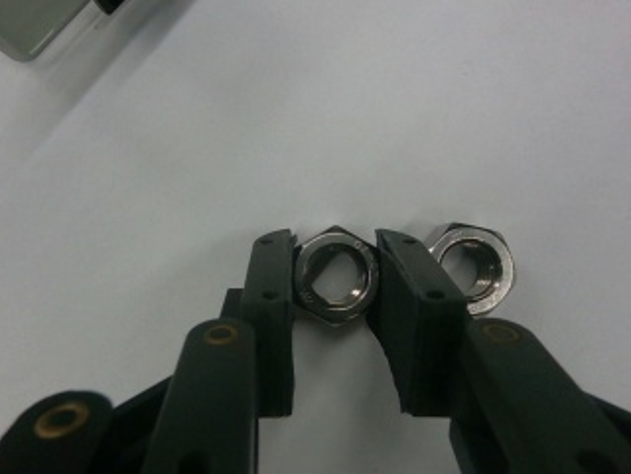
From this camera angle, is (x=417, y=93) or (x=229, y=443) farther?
(x=417, y=93)

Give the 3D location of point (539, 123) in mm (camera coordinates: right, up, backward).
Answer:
(59, 30, -115)

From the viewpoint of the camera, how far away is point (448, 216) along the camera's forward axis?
0.371 ft

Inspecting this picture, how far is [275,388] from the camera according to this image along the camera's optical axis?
0.228 ft

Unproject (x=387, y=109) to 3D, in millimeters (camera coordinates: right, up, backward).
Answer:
(19, 34, -114)

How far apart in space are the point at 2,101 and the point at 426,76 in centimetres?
11.4

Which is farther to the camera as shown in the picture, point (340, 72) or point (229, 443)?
point (340, 72)

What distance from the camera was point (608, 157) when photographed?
116mm

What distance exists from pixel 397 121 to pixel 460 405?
7.4 cm

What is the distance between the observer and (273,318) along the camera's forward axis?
0.07 metres

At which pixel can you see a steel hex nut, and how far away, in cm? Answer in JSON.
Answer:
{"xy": [336, 277], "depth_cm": 10.3}

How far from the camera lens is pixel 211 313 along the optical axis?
11.0 cm

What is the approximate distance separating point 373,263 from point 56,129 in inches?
3.56

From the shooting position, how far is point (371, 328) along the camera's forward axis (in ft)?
0.36

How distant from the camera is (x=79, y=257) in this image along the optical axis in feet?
0.36

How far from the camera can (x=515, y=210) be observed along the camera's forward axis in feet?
0.37

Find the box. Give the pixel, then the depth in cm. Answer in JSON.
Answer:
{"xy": [20, 26], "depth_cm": 9.8}

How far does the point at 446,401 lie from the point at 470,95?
0.08m
